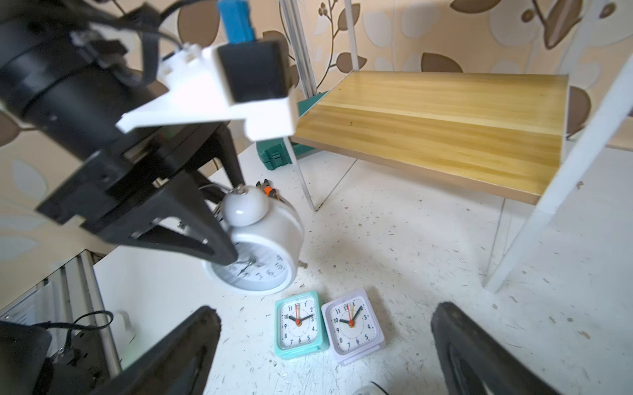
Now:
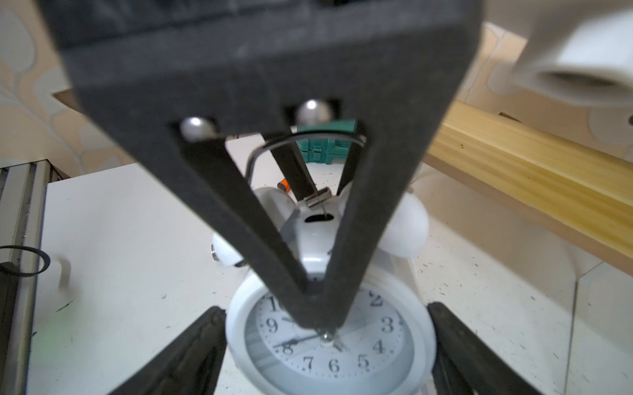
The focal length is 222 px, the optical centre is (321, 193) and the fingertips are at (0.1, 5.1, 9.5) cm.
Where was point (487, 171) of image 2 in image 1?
[364, 140]
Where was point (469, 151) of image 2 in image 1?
[356, 126]
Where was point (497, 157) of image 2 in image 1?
[378, 122]
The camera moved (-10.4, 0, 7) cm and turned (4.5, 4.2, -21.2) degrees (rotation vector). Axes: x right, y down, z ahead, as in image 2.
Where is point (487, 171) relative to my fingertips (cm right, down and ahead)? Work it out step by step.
Match in image 1: (364, 140)
Lens distortion: small
Corrected for the turn = (364, 140) rotated by (-4.5, -4.2, 21.2) degrees = (360, 174)
Shift in x = 360 - 487 = -127 px
Pixels from centre = 360 - 321 = 39 px
Depth = (focal length × move right - pixels from centre × move ahead) / shift = (222 × (-10.4) - 39 × 7) / (-127) = (-2308.8 - 273) / (-127) = -2581.8 / (-127) = 20.3 cm
Right of the camera = (x - centre x) × depth / focal length = (487 - 321) × 20.3 / 222 = 15.2 cm
Down from the camera = (y - centre y) × depth / focal length = (171 - 193) × 20.3 / 222 = -2.0 cm
From the fingertips = (right, down, depth) - fingertips = (15.2, -2.0, 20.3) - (0.1, 5.1, 9.5) = (15.1, -7.1, 10.8) cm
If I closed now, would that point be between the fingertips? no
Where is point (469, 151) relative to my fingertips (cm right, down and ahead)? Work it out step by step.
Match in image 1: (356, 126)
Lens distortion: small
Corrected for the turn = (356, 126) rotated by (-4.5, -4.2, 21.2) degrees = (357, 159)
Shift in x = 357 - 469 = -112 px
Pixels from centre = 357 - 321 = 36 px
Depth = (focal length × move right - pixels from centre × move ahead) / shift = (222 × (-10.4) - 36 × 7) / (-112) = (-2308.8 - 252) / (-112) = -2560.8 / (-112) = 22.9 cm
Right of the camera ≈ 15.2 cm
Down from the camera ≈ -4.0 cm
From the fingertips = (right, down, depth) - fingertips = (15.2, -4.0, 22.9) - (0.1, 5.1, 9.5) = (15.1, -9.1, 13.4) cm
If I closed now, would that point be between the fingertips? no
